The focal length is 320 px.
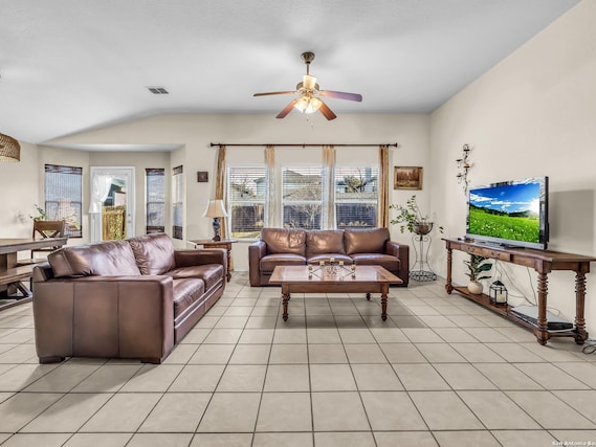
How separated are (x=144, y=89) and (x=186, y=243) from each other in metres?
2.67

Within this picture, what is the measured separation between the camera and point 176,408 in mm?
1840

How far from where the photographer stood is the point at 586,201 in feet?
8.79

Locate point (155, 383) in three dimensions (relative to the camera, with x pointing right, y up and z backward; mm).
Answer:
(-929, -1048, -2108)

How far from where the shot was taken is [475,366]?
2.26 metres

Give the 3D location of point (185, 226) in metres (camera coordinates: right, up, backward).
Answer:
(-2.07, -0.06, -5.95)

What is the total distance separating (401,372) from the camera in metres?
2.20

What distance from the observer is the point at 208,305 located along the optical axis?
3.52 meters

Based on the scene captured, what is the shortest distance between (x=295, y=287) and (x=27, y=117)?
5046 mm

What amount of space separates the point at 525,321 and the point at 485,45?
293cm

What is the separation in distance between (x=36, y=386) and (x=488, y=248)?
12.9ft

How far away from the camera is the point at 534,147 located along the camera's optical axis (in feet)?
10.8

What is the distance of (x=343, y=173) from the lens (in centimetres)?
586

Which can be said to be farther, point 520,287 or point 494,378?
point 520,287

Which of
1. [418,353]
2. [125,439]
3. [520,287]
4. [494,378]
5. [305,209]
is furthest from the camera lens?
[305,209]

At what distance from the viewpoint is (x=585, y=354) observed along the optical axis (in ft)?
8.02

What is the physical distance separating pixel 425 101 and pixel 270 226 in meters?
3.37

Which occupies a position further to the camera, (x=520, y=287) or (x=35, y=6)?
(x=520, y=287)

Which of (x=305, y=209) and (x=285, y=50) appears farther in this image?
(x=305, y=209)

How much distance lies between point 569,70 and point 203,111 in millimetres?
5073

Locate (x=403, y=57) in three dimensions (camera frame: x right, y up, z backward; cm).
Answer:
(125, 196, -372)

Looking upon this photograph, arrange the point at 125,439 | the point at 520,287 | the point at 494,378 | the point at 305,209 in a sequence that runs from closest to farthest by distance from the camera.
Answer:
the point at 125,439
the point at 494,378
the point at 520,287
the point at 305,209

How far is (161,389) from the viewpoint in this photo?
2034mm
